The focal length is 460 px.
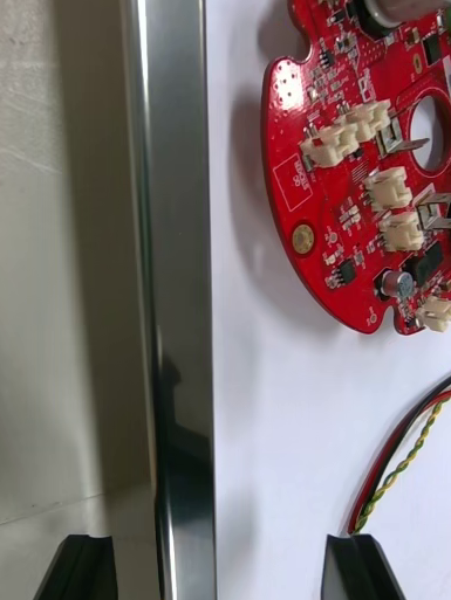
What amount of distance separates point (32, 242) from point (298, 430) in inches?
3.55

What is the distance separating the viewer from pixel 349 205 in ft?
0.370

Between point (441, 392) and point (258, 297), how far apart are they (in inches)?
3.53

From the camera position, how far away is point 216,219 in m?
0.107

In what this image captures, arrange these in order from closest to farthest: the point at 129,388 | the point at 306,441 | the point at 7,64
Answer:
the point at 7,64 < the point at 129,388 < the point at 306,441

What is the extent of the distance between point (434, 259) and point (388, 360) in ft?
0.114

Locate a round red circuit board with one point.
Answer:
(337, 163)

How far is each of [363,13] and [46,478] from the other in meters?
0.127

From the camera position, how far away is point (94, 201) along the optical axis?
9.4 cm

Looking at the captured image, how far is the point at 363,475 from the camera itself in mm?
156

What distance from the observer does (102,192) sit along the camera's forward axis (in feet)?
0.310

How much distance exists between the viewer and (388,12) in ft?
0.340

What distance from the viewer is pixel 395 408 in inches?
6.09

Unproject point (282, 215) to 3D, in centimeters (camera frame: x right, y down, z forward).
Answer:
(1.3, -1.8, 10.3)

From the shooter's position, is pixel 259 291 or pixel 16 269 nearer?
pixel 16 269

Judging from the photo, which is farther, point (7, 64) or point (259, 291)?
point (259, 291)

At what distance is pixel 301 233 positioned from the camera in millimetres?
107

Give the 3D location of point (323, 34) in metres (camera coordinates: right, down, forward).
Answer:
(0.021, -0.057, 0.102)
